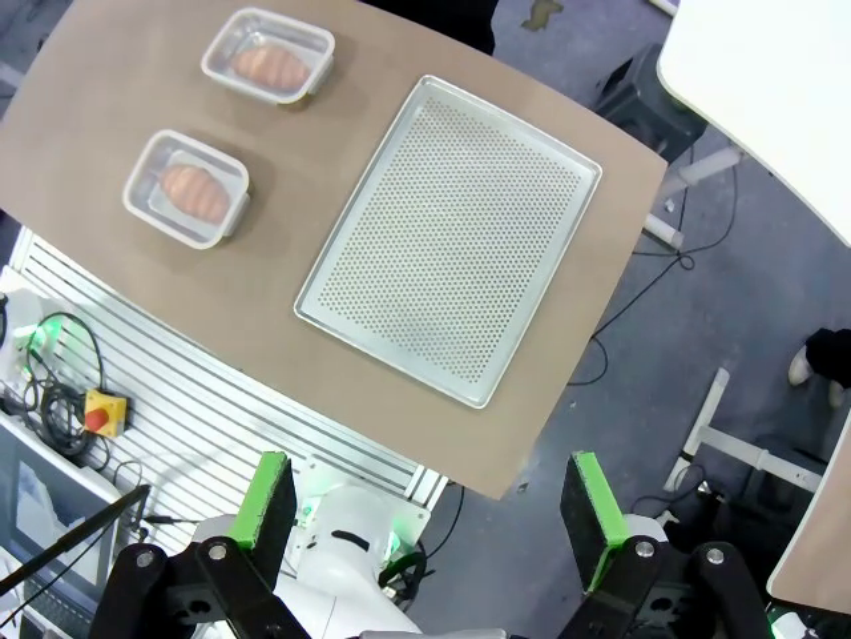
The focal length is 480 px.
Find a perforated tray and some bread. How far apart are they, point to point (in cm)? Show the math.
Perforated tray: at (432, 272), depth ≈ 67.6 cm
Bread: at (188, 185), depth ≈ 62.0 cm
Gap across the image ≈ 37.8 cm
Depth gap = 67.6 − 62.0 = 5.6 cm
Total distance = √(gap across the image² + depth gap²) = √(37.8² + 5.6²) = 38.2 cm
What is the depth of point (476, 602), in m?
1.616
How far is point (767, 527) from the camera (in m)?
1.417
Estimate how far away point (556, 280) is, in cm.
68.3
